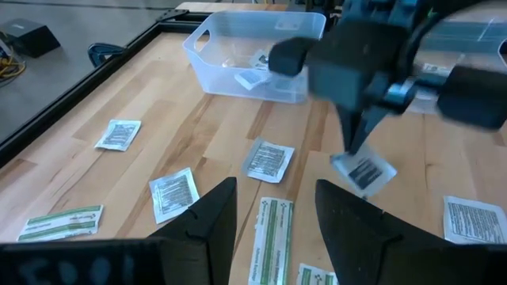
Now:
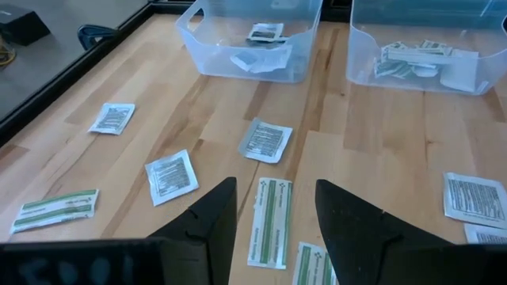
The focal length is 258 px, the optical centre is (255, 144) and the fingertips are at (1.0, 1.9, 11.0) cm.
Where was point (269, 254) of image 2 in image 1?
[270, 275]
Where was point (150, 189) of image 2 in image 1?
[153, 206]
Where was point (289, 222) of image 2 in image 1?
[290, 243]
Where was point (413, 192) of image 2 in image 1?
[413, 215]
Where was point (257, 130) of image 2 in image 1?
[259, 149]
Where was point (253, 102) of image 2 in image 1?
[256, 121]
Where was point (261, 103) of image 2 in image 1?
[263, 122]
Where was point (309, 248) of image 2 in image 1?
[309, 270]
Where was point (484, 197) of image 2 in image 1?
[484, 222]
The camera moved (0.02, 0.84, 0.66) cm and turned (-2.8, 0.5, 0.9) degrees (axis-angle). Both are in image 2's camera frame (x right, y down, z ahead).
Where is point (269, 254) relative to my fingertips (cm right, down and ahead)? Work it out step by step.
Same point in image 1: (270, 275)
Lens distortion: small
Without the rotation = (270, 275) rotated by (2.8, -0.5, -0.9) degrees = (269, 259)
Parallax in y = 259 − 254 = 5 px, too small to triangulate
Depth by eye ≈ 22.9 cm
Right of the camera = (x − centre x) × depth / focal length = (269 − 255) × 22.9 / 258 = 1.2 cm
Down from the camera = (y − centre y) × depth / focal length = (254 − 144) × 22.9 / 258 = 9.8 cm
From the fingertips = (right, down, depth) − fingertips = (1.2, 9.8, 22.9) − (1.0, 1.9, 11.0) = (0.2, 7.9, 11.9) cm
Between the fingers? no
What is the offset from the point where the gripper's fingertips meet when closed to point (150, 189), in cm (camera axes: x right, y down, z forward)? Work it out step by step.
Same point in image 1: (153, 206)
Lens distortion: small
Without the rotation = (153, 206) rotated by (2.8, -0.5, -0.9) degrees = (152, 195)
Parallax in y = 195 − 189 = 6 px, too small to triangulate
Depth by eye ≈ 28.6 cm
Right of the camera ≈ -11.8 cm
Down from the camera ≈ 5.0 cm
From the fingertips = (right, down, depth) − fingertips = (-11.8, 5.0, 28.6) − (1.0, 1.9, 11.0) = (-12.8, 3.1, 17.6) cm
Between the fingers? no
